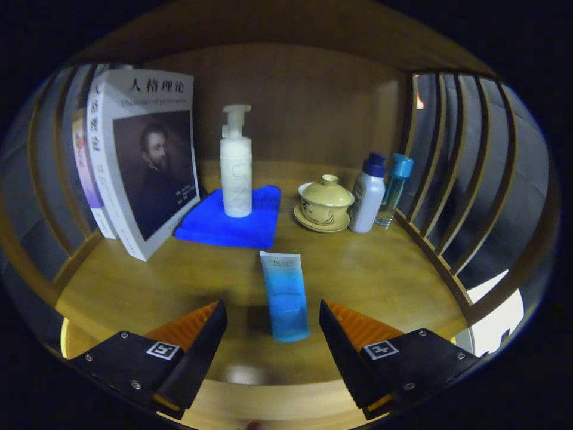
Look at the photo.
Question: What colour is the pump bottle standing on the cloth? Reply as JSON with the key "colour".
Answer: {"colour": "white"}

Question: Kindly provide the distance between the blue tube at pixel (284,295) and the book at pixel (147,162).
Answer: 21.6cm

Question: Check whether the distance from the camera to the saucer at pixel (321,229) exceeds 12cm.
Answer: Yes

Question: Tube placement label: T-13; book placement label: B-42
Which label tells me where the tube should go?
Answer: The tube should go to the spot labelled T-13.

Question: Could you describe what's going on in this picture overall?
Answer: A two-fingered gripper reaches into a wooden shelf with slatted sides, with a squeeze tube standing between its fingers. Behind the tube are some books, a pump bottle on a cloth, a lidded bowl on a saucer and a couple of bottles.

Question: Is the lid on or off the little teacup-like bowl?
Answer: The lid is on.

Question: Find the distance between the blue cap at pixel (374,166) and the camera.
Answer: 24.1cm

